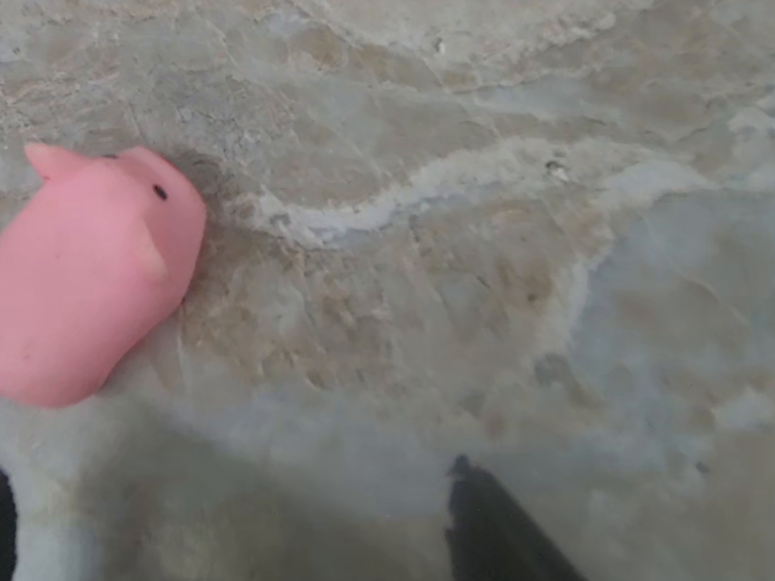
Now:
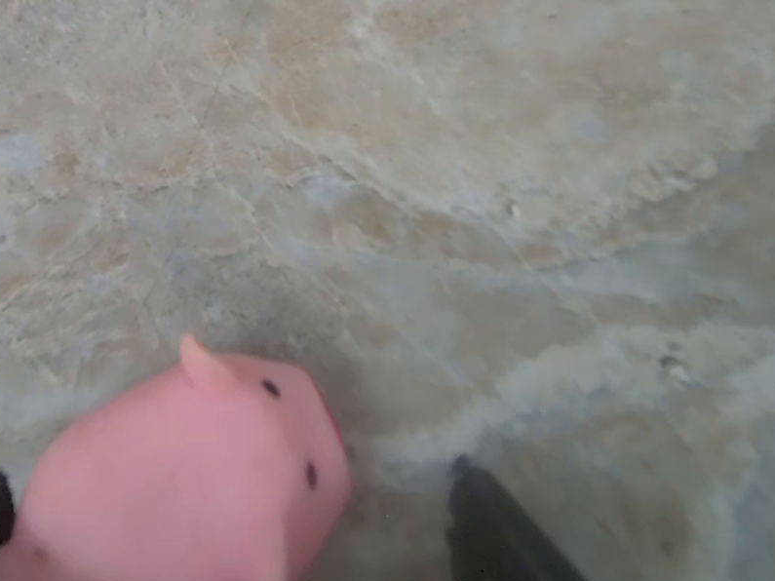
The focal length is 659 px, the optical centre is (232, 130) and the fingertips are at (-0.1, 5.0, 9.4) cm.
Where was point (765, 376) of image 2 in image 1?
[630, 180]
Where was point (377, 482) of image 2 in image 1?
[306, 241]
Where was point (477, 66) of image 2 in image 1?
out of view
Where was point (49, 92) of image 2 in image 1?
out of view
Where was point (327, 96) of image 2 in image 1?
out of view
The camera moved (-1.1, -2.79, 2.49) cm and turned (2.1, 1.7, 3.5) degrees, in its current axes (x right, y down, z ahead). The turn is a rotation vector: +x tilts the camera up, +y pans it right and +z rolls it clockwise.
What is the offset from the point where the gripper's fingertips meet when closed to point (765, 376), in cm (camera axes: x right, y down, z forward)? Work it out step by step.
Same point in image 1: (630, 180)
Lens distortion: small
With the camera's turn undone = (630, 180) rotated by (-2.1, -1.7, -3.5) degrees = (608, 180)
Parallax in y = 180 − 376 = -196 px
Pixels from centre = 180 − 130 = 50 px
Depth = (focal length × move down − pixels from centre × move ahead) / parallax = (659 × (-2.79) − 50 × 2.49) / (-196) = (-1838.61 − 124.5) / (-196) = -1963.11 / (-196) = 10.0 cm
Right of the camera ≈ 8.2 cm
Down from the camera ≈ 3.5 cm
From the fingertips = (right, down, depth) − fingertips = (8.2, 3.5, 10.0) − (-0.1, 5.0, 9.4) = (8.3, -1.5, 0.6) cm
If I closed now, would that point be between the fingertips? no
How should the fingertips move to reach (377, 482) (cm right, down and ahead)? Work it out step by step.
Same point in image 1: (306, 241)
Lens distortion: small
With the camera's turn undone = (306, 241) rotated by (-2.1, -1.7, -3.5) degrees = (294, 261)
Parallax in y = 261 − 482 = -221 px
Pixels from centre = 261 − 130 = 131 px
Depth = (focal length × move down − pixels from centre × move ahead) / parallax = (659 × (-2.79) − 131 × 2.49) / (-221) = (-1838.61 − 326.19) / (-221) = -2164.8 / (-221) = 9.8 cm
Right of the camera ≈ 2.2 cm
Down from the camera ≈ 4.9 cm
From the fingertips = (right, down, depth) − fingertips = (2.2, 4.9, 9.8) − (-0.1, 5.0, 9.4) = (2.3, -0.1, 0.4) cm
If I closed now, would that point be between the fingertips? maybe
